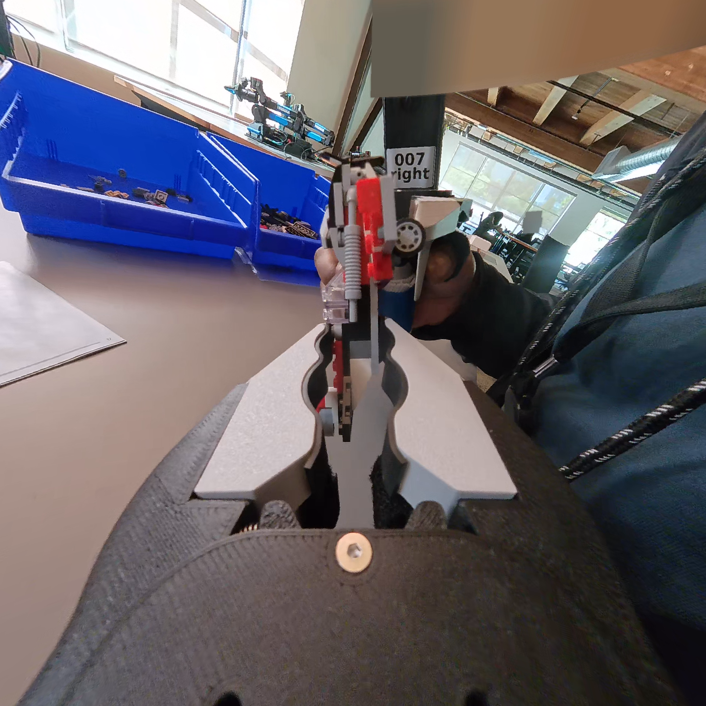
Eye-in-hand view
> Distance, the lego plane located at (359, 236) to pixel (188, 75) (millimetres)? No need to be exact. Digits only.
3808
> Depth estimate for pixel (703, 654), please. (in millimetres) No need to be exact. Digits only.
94
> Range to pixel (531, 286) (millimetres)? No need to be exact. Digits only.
2352
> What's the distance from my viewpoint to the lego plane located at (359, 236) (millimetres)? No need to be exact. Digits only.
120
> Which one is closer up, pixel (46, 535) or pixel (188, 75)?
pixel (46, 535)
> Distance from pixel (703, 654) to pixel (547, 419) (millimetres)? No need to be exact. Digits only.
123
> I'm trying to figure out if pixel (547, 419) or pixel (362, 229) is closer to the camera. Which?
pixel (362, 229)
